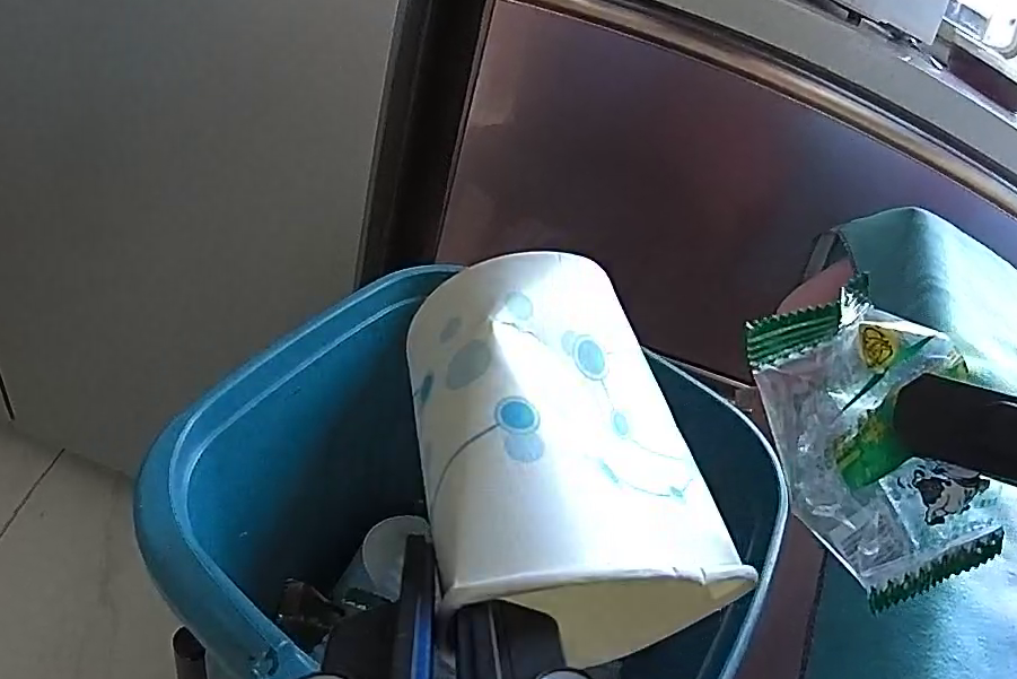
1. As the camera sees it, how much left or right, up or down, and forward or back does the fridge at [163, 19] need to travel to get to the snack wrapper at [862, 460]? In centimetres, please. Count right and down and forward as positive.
+32, +31, -34
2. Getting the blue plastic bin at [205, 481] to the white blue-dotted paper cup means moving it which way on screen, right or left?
right
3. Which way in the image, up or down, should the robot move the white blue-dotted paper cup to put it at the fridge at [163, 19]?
up
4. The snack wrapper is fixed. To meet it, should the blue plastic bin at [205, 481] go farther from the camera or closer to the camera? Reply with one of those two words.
closer
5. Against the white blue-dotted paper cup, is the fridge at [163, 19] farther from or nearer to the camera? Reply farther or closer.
farther
